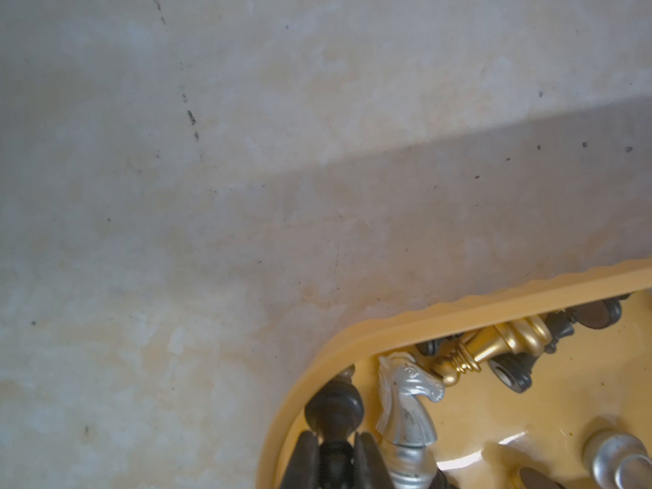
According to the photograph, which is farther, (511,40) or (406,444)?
(511,40)

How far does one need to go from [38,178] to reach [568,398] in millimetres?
277

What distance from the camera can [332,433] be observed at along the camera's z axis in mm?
90

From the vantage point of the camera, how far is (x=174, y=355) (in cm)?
14.8

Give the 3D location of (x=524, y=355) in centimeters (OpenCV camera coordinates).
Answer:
(9.1, 4.8, 14.0)

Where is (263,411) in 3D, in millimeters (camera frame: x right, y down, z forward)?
(-31, 79, 149)

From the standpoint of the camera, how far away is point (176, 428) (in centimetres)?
14.8

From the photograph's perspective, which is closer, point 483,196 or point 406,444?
point 406,444

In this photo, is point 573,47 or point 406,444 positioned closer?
point 406,444

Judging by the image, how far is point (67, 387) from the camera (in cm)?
14.6

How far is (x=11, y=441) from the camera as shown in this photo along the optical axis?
145 mm

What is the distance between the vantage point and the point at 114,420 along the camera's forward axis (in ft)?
0.48

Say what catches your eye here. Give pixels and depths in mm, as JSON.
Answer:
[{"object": "silver knight", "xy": [405, 406], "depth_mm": 135}, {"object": "black pawn", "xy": [335, 408], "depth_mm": 95}]

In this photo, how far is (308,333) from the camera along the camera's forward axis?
150mm

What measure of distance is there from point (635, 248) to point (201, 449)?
237mm

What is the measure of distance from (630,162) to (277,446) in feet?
0.66

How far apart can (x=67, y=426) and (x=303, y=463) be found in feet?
0.48

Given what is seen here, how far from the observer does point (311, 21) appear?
14.9 cm
